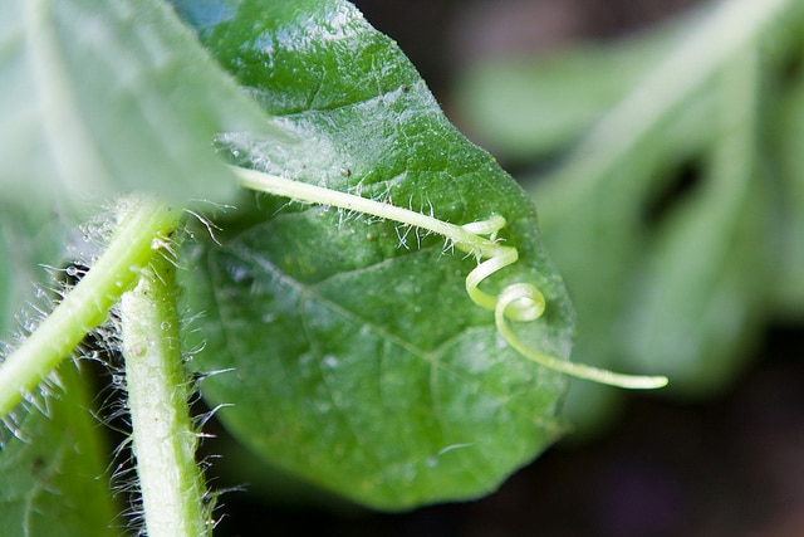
The physical length of the tendril spiral comes to roughly 4.5 cm.
The distance between the lens and the tendril spiral is 12.2 cm.
